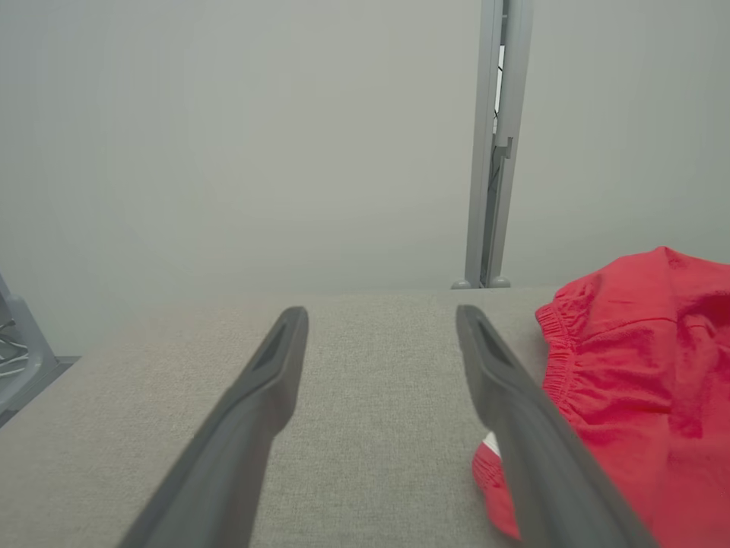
Is point (671, 263) farther from the camera than point (428, 28)?
no

Point (667, 36) and point (50, 253): how much farther off is the second one?
232 millimeters

Which one is closer up, point (165, 438) or point (411, 62)?
point (165, 438)

Distance of point (722, 391) from the lens?
231 millimeters

I want to know how far point (165, 438) is from point (722, 391).
386 millimeters

How much is the distance from point (411, 62) to point (50, 253)?
769 millimeters

